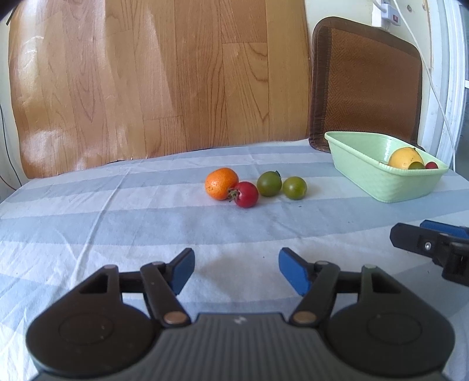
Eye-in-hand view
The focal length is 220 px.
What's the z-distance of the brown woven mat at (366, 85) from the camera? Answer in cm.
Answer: The brown woven mat at (366, 85) appears at a camera distance of 39.3 cm.
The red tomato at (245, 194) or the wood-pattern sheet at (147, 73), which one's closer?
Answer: Comparing the wood-pattern sheet at (147, 73) and the red tomato at (245, 194), the smaller distance from the camera belongs to the red tomato.
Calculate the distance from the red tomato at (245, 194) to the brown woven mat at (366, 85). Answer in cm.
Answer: Measured point to point, the red tomato at (245, 194) and the brown woven mat at (366, 85) are 42.5 cm apart.
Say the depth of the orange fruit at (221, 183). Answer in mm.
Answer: The z-distance from the camera to the orange fruit at (221, 183) is 235 mm.
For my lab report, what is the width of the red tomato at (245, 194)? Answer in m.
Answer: The true width of the red tomato at (245, 194) is 0.029 m.
